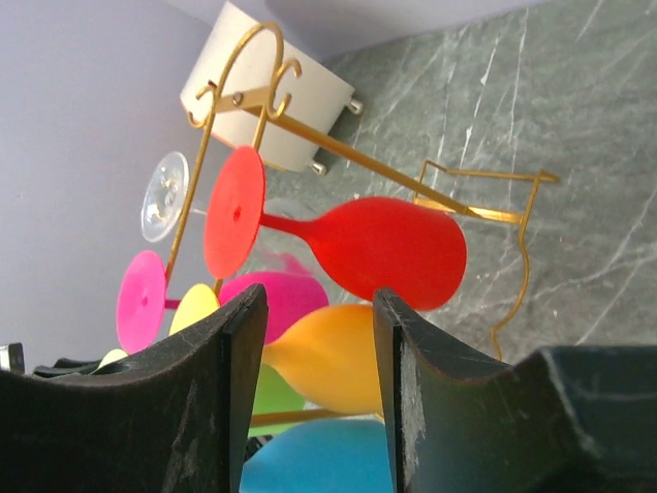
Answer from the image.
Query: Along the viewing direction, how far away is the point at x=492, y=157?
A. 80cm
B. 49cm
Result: B
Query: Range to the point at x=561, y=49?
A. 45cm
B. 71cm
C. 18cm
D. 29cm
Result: A
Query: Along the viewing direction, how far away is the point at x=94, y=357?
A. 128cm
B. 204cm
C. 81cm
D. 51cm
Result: C
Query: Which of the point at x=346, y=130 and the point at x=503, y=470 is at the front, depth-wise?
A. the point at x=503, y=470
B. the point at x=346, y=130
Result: A
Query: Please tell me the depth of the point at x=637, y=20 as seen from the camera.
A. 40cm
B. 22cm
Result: A
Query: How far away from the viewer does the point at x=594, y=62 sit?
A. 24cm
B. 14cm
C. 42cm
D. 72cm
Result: C
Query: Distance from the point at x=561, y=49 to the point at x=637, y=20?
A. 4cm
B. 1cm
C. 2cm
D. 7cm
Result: D
